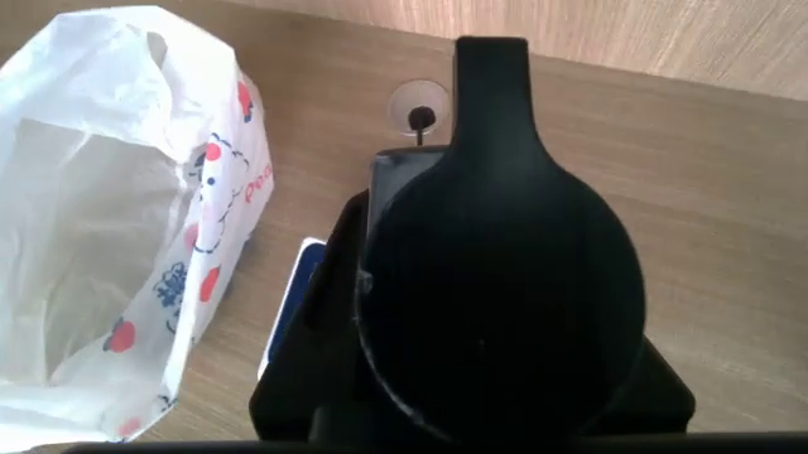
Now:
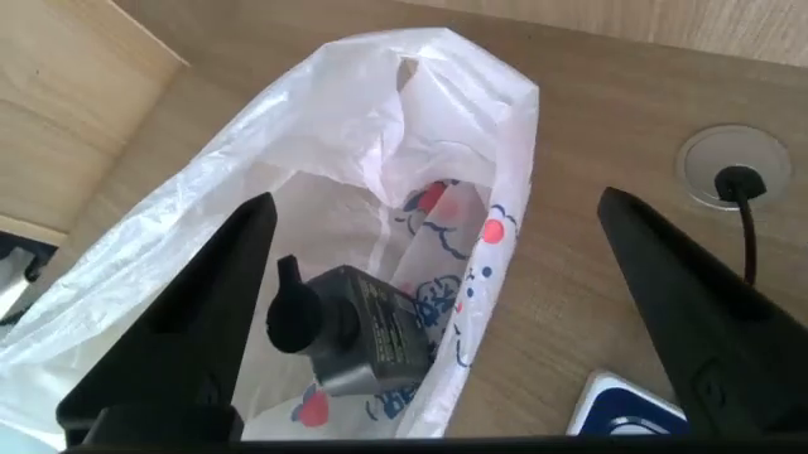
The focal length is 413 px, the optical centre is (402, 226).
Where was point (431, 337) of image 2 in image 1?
hidden
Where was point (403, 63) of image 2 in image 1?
[149, 37]
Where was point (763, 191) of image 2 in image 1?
[434, 121]
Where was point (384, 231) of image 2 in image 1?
[182, 185]
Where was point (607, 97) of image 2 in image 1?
[345, 66]
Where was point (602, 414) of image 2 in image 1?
[304, 264]
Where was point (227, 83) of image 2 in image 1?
hidden
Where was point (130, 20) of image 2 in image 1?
out of view
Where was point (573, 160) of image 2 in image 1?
[323, 114]
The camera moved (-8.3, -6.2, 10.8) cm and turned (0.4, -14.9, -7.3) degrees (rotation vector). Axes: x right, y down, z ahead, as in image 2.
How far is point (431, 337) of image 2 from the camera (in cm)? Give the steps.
Match in image 1: hidden, so can't triangulate
Estimated depth ≈ 28.1 cm
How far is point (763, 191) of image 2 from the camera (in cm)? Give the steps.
Match in image 1: (434, 121)
Lens distortion: small
Corrected for the turn = (434, 121) rotated by (-0.4, 14.9, 7.3) degrees = (561, 130)
Parallax in x = 561 − 763 = -202 px
Pixels from centre = 561 − 402 = 159 px
Depth = (focal length × move right − pixels from centre × move ahead) ÷ parallax = (413 × (-8.3) − 159 × 10.8) ÷ (-202) = (-3427.9 − 1717.2) ÷ (-202) = -5145.1 ÷ (-202) = 25.5 cm
